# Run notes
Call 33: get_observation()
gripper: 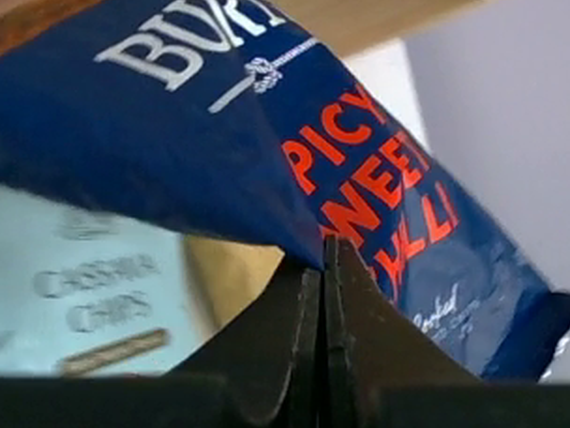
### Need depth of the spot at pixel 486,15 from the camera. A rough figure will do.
914 millimeters

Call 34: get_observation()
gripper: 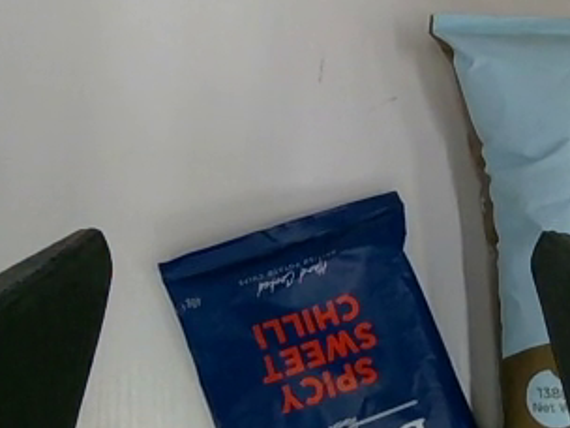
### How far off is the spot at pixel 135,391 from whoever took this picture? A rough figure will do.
392 millimeters

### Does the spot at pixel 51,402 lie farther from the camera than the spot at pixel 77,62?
nope

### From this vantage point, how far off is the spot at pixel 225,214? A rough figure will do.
414 millimeters

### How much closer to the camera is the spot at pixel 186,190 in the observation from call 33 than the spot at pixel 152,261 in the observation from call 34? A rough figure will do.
279 millimeters

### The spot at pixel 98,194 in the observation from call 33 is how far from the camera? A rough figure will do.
133 millimeters

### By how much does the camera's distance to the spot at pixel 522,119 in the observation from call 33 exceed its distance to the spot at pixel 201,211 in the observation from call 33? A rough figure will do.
766 millimeters

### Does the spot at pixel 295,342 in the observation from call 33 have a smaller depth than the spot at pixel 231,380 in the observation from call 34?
yep

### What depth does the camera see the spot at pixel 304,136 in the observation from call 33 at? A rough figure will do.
153 millimeters

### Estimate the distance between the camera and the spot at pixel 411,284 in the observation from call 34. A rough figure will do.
387 millimeters

